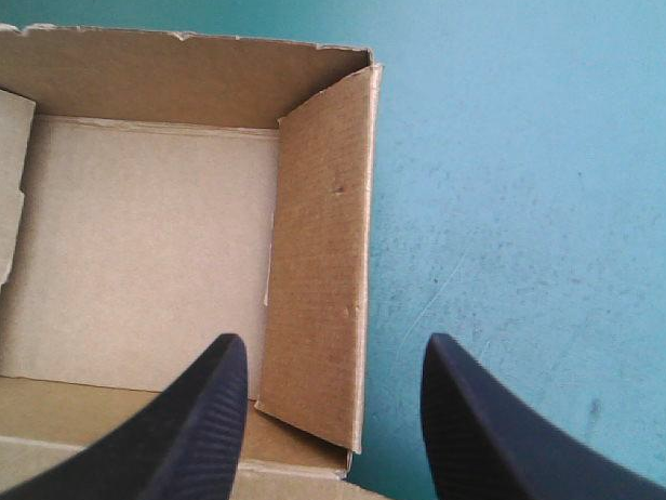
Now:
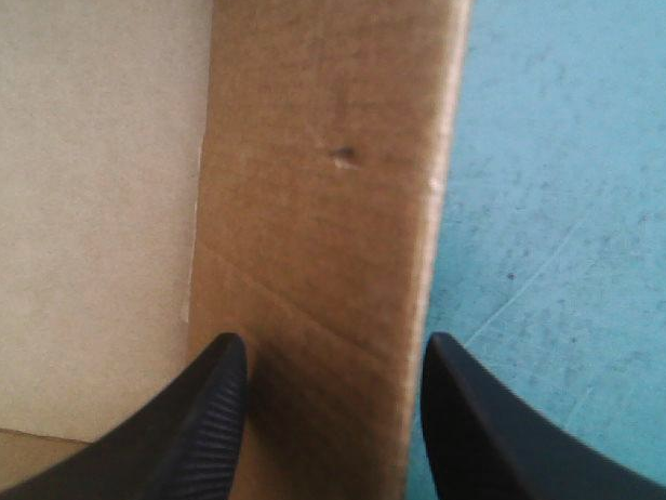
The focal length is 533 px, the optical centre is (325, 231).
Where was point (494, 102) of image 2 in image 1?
[416, 191]
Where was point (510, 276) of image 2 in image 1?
[435, 280]
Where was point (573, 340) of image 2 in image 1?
[474, 314]
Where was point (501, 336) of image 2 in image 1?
[434, 314]
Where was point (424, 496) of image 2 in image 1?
[400, 414]
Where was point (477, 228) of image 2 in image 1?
[415, 256]
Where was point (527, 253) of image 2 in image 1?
[442, 268]
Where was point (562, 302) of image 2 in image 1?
[465, 293]
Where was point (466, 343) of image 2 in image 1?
[416, 320]
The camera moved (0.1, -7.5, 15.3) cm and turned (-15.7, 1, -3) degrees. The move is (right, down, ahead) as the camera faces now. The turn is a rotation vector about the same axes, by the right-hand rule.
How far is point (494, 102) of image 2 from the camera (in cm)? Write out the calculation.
In image 1: (416, 191)
Lens distortion: small
Corrected for the turn = (416, 191) rotated by (15.7, -1, 3) degrees = (418, 43)
Parallax in x = 418 - 494 = -76 px
Pixels from centre = 418 - 325 = 93 px
Depth = (focal length · move right - pixels from centre · move ahead) / parallax = (533 · 0.1 - 93 · 15.3) / (-76) = (53.3 - 1422.9) / (-76) = -1369.6 / (-76) = 18.0 cm
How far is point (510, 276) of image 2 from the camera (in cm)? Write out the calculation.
In image 1: (435, 280)
Lens distortion: small
Corrected for the turn = (435, 280) rotated by (15.7, -1, 3) degrees = (428, 138)
Parallax in y = 138 - 276 = -138 px
Pixels from centre = 138 - 231 = -93 px
Depth = (focal length · move down - pixels from centre · move ahead) / parallax = (533 · (-7.5) - (-93) · 15.3) / (-138) = (-3997.5 - (-1422.9)) / (-138) = -2574.6 / (-138) = 18.7 cm
